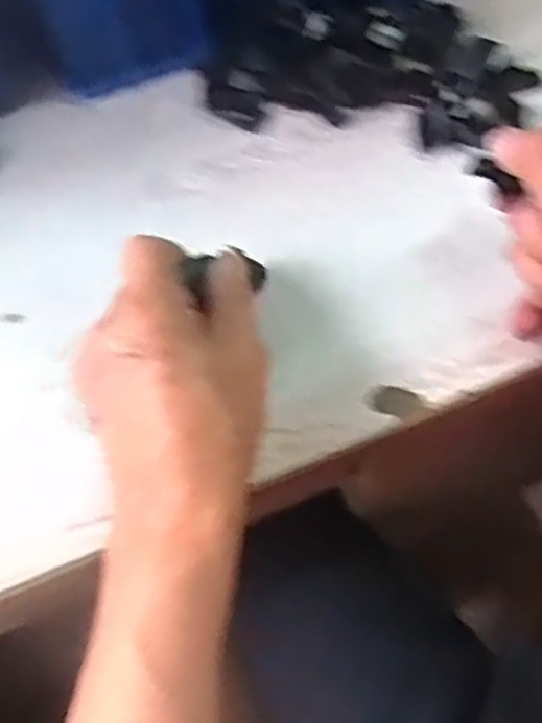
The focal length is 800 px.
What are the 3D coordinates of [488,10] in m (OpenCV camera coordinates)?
(0.147, -0.236, 0.513)

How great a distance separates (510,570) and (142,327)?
810 millimetres

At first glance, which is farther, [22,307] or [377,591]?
[377,591]

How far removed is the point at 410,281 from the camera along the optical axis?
43.7 cm

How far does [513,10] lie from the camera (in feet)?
1.690

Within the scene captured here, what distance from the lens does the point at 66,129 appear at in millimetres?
509

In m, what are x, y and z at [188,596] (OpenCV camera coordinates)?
(-0.031, 0.087, 0.317)

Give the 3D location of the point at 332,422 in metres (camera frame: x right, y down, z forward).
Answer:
(0.031, 0.029, 0.405)

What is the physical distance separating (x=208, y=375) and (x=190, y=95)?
0.776 feet

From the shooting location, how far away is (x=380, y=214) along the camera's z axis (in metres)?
0.464

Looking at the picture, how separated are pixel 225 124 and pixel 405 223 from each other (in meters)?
0.132

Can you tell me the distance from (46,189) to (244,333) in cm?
19.9

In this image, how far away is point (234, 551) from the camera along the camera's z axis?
1.088 ft

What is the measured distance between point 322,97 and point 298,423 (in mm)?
215

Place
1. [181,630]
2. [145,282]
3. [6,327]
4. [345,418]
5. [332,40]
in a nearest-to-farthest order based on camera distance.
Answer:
[181,630] < [145,282] < [345,418] < [6,327] < [332,40]

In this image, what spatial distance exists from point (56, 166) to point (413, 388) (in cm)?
26.1

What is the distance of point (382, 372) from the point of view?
412 millimetres

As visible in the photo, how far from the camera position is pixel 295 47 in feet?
1.594

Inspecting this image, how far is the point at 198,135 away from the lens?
49.0 centimetres

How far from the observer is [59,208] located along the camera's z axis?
18.93 inches

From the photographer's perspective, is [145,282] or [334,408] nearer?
[145,282]

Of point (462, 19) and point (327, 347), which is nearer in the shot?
point (327, 347)

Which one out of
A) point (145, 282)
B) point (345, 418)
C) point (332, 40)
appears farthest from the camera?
point (332, 40)
